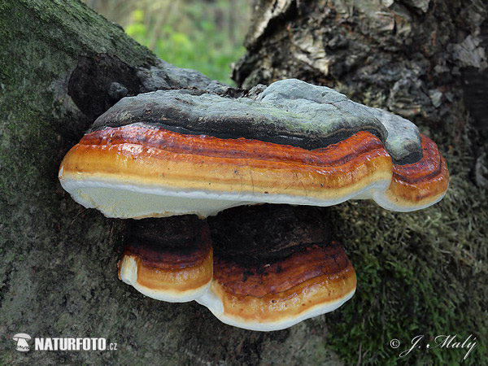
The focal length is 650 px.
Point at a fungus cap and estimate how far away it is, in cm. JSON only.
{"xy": [248, 154], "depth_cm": 32.1}
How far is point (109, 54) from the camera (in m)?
0.41
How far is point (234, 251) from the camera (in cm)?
40.3
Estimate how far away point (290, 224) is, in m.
0.41
